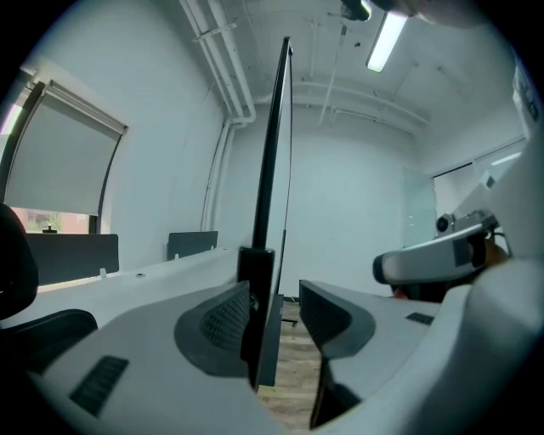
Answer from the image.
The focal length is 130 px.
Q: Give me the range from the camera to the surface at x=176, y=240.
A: Approximately 992 millimeters
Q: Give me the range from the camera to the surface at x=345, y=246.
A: Approximately 1761 millimeters
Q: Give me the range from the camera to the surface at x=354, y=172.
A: Approximately 1804 millimeters
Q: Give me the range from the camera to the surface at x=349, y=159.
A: Approximately 1820 millimeters
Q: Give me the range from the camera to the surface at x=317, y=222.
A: Approximately 1818 millimeters
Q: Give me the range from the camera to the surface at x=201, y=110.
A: Approximately 1099 millimeters
